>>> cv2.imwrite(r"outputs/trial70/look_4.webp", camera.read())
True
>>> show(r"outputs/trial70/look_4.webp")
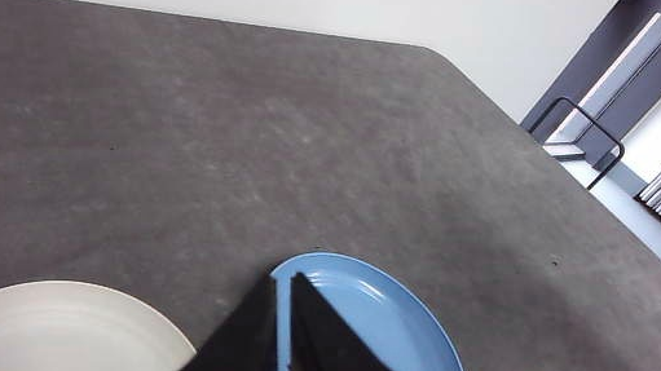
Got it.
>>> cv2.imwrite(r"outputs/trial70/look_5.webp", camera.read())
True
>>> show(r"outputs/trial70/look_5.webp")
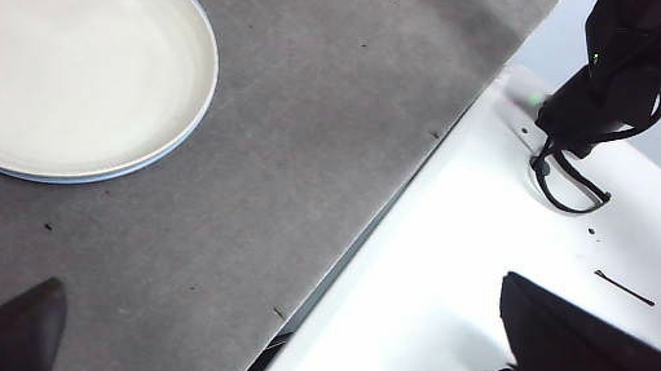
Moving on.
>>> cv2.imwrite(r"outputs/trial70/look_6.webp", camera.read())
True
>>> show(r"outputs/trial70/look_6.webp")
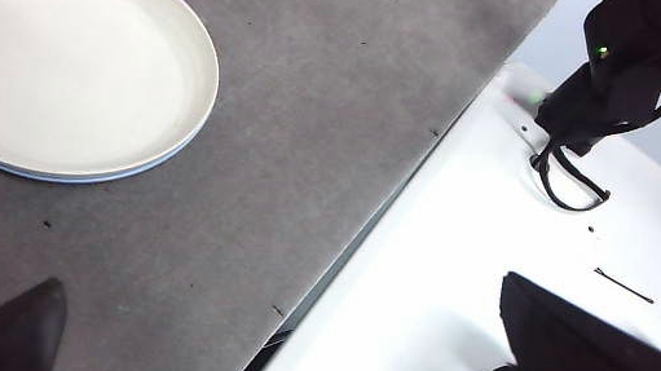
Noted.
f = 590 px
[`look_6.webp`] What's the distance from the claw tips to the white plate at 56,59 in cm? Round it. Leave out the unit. 37
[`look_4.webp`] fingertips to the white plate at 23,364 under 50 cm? Yes.
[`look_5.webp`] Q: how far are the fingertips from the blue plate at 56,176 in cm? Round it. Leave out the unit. 30
